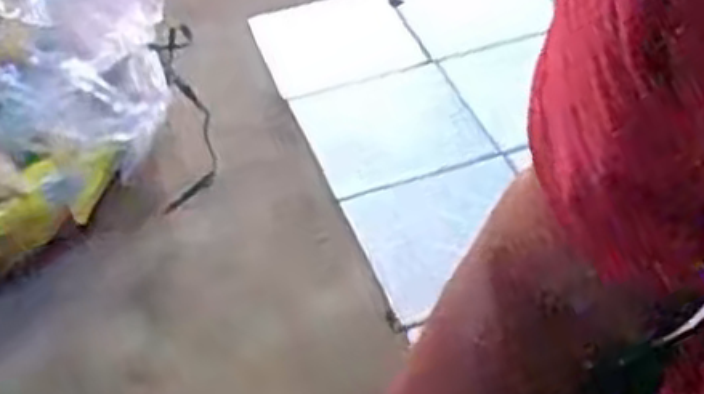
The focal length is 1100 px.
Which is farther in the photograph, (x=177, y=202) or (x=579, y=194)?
(x=177, y=202)

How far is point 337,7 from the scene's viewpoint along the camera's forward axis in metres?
1.493

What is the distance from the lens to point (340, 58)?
4.652ft

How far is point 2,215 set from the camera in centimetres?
109.5

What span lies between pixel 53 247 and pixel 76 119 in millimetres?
135

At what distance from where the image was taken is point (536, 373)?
0.464 metres

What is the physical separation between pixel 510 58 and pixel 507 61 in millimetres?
11

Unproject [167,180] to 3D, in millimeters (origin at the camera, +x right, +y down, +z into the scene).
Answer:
(-200, -18, 1185)

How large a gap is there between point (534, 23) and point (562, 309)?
1.008 metres

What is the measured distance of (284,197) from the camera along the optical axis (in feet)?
3.949

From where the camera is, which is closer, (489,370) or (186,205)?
(489,370)

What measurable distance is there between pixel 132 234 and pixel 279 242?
0.155 m

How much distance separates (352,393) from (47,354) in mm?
288

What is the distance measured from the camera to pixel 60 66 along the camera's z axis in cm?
114.0

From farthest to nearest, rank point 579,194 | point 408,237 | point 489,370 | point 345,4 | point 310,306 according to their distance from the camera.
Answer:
1. point 345,4
2. point 408,237
3. point 310,306
4. point 489,370
5. point 579,194

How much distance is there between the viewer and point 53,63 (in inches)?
44.86

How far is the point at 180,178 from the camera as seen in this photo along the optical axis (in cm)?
119.3

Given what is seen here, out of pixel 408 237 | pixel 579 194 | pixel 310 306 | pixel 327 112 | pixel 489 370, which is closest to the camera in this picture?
pixel 579 194

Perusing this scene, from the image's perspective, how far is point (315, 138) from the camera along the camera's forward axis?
4.323 ft

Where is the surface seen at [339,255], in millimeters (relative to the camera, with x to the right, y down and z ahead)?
(-14, 60, 1132)

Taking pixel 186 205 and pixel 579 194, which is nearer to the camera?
pixel 579 194

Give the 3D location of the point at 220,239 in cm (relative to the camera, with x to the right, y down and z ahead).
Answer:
(-13.8, 4.4, 115.0)

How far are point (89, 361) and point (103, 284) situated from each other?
0.091m
